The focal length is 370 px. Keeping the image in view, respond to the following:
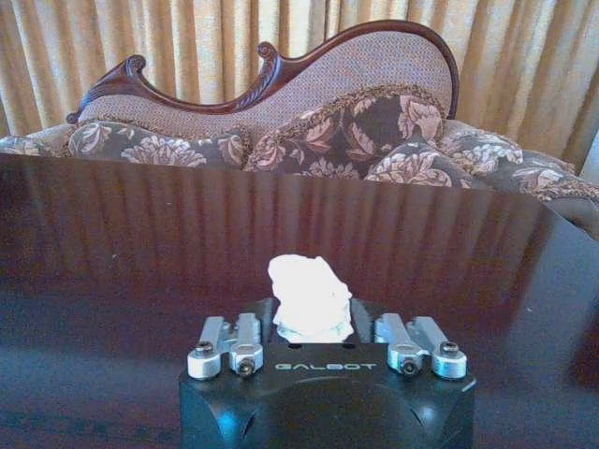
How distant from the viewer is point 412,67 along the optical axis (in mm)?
1428

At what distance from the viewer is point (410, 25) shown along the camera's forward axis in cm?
143.5

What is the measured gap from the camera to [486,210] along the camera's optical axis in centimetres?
41.6

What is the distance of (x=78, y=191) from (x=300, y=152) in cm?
100.8

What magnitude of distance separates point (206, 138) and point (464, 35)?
1448mm

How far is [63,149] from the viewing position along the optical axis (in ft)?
4.64

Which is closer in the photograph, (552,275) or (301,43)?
(552,275)

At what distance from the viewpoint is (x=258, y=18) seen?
189.1 cm

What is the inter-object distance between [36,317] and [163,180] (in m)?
0.25

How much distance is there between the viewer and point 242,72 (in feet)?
6.62

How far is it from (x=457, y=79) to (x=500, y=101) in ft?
2.38

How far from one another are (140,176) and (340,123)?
98.8 cm

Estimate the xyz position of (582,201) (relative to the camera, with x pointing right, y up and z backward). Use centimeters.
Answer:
(61.8, 5.5, -78.1)

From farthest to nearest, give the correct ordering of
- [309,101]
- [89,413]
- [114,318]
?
[309,101] > [114,318] > [89,413]

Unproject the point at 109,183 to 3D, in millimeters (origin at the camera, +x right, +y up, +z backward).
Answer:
(-217, 51, -423)

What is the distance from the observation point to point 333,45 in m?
1.47

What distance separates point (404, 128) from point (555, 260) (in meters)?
1.04

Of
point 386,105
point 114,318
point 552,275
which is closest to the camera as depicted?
point 114,318

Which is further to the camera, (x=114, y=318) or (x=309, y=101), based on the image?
(x=309, y=101)

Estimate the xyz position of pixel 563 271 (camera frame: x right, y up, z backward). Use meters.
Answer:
(0.226, -0.037, -0.305)

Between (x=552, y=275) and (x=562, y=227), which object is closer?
(x=552, y=275)

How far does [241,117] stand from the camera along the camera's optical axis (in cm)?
156.6

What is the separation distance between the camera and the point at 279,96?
1.55 metres
